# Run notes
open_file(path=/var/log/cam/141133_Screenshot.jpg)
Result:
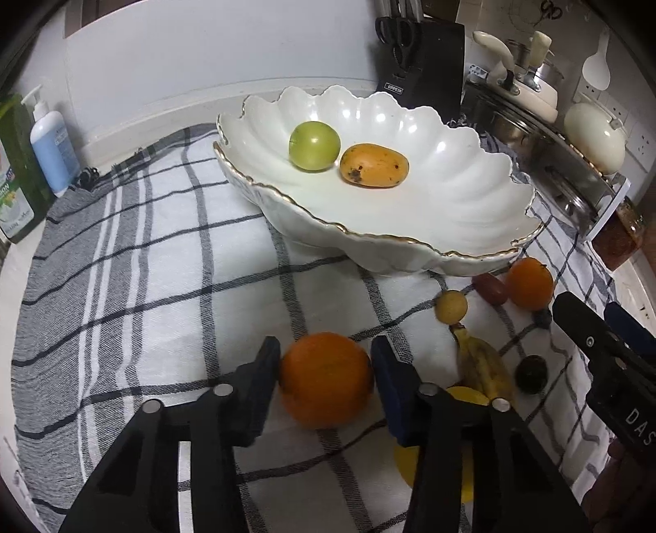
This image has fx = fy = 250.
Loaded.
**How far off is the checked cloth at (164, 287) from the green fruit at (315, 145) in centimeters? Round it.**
17

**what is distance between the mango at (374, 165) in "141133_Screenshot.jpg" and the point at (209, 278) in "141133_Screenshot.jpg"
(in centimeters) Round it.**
16

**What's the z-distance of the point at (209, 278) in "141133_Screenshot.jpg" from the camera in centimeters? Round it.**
16

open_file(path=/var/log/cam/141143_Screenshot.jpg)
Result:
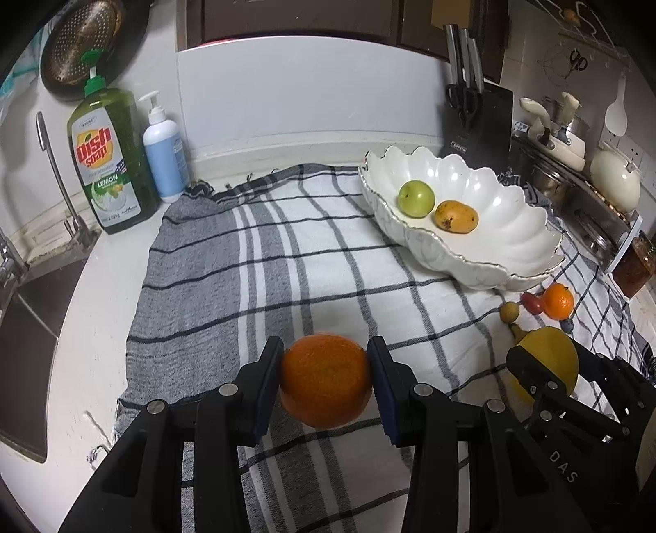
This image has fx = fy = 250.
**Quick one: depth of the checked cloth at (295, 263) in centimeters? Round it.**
26

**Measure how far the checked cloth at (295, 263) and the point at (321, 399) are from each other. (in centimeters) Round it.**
18

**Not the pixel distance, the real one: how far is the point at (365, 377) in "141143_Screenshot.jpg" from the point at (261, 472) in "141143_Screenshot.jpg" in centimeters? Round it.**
10

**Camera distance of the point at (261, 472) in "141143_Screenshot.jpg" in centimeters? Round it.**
12

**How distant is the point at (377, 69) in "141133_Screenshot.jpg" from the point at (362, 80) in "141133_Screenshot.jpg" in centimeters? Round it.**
4

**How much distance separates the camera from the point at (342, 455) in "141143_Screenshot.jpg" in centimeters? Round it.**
14

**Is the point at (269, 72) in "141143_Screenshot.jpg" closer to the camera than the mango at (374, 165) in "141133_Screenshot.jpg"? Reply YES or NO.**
NO

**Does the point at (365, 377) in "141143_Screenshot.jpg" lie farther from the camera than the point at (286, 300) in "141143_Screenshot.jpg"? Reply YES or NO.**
NO

